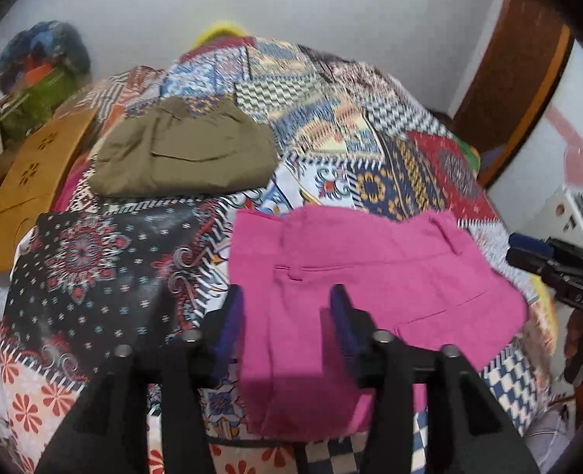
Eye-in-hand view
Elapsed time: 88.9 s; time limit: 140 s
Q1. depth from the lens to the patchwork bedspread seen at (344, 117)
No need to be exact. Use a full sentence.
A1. The z-distance from the camera to the patchwork bedspread seen at (344, 117) is 326 millimeters.

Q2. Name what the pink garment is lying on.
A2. A patchwork bedspread

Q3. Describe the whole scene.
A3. A pink garment and a folded olive-brown cloth lie on a colorful patchwork cover with floral and patterned squares. Black gripper fingers reach in from the bottom of the view, and another dark mechanical part shows at the right edge. A pale wall is in the background.

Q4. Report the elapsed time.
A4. The elapsed time is 88.9 s.

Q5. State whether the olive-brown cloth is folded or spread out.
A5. Folded

